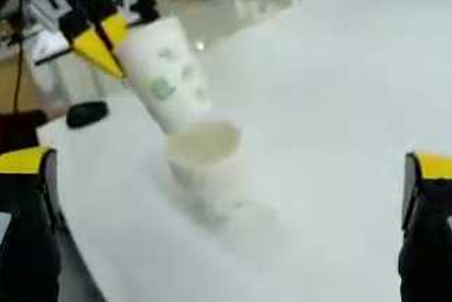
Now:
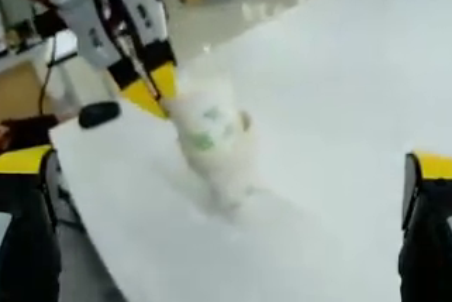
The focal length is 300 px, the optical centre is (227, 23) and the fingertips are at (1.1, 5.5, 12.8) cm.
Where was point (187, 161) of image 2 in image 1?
[175, 173]
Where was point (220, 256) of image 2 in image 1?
[209, 267]
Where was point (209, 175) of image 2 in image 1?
[196, 189]
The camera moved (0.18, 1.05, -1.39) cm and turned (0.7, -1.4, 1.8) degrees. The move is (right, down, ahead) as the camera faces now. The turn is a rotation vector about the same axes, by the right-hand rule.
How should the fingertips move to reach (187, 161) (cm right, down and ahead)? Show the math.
Same point in image 1: (175, 173)
Lens distortion: too large to triangulate
Depth by eye ≈ 25.8 cm
Right of the camera ≈ -3.7 cm
Down from the camera ≈ 12.9 cm
Offset = (right, down, depth) - fingertips = (-3.7, 12.9, 25.8) - (1.1, 5.5, 12.8) = (-4.8, 7.4, 13.0) cm
Is that point where the fingertips would close? no
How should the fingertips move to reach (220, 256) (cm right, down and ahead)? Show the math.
Same point in image 1: (209, 267)
Lens distortion: too large to triangulate
Depth by eye ≈ 22.6 cm
Right of the camera ≈ -0.7 cm
Down from the camera ≈ 22.5 cm
Offset = (right, down, depth) - fingertips = (-0.7, 22.5, 22.6) - (1.1, 5.5, 12.8) = (-1.8, 17.0, 9.8) cm
Is that point where the fingertips would close? no
